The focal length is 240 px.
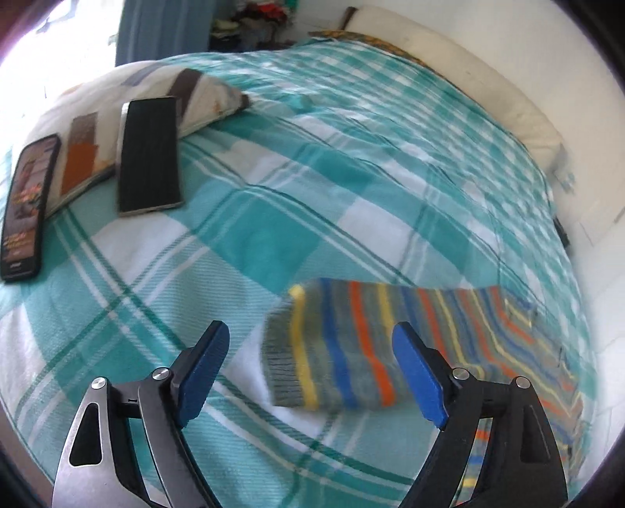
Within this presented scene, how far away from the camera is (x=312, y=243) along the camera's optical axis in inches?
8.28

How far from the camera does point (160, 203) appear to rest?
0.649 ft

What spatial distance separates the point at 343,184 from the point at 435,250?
0.138 metres

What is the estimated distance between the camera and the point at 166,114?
0.210 m

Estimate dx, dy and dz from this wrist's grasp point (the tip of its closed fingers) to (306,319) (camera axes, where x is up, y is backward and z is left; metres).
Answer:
(-0.007, -0.033, 0.002)

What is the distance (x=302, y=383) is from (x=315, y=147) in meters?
0.284

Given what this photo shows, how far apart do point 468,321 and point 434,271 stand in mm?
70

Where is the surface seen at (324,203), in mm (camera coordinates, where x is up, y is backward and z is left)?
(59, -251, -16)

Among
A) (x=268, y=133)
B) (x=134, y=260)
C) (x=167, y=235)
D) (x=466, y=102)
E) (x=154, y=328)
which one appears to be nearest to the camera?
(x=154, y=328)

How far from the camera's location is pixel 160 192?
200 mm

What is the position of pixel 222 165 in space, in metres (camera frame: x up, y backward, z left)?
(0.108, -0.252, 0.100)

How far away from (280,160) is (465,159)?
706 millimetres

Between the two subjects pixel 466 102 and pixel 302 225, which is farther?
pixel 466 102

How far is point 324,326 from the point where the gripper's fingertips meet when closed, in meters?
0.041

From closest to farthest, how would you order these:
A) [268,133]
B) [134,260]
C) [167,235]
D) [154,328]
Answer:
[154,328], [134,260], [167,235], [268,133]

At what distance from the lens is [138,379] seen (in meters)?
0.110

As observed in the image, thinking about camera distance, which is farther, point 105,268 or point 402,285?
point 402,285

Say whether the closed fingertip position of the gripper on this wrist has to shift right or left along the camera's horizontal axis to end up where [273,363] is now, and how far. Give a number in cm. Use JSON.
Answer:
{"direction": "left", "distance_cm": 2.3}

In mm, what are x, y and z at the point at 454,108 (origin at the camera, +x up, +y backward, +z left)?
(800, -915, -766)

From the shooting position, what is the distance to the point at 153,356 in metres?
0.124

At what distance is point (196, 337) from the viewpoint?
0.142 m

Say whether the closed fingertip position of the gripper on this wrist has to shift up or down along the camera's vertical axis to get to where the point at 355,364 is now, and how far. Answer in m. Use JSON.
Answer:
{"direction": "down", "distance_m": 0.040}

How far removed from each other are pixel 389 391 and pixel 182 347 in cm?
14.3

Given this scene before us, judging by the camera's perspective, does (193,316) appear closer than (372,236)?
Yes

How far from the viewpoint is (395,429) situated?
13.8 centimetres

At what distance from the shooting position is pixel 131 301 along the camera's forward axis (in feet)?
0.457

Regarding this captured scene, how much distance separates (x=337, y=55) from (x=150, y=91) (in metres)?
1.168
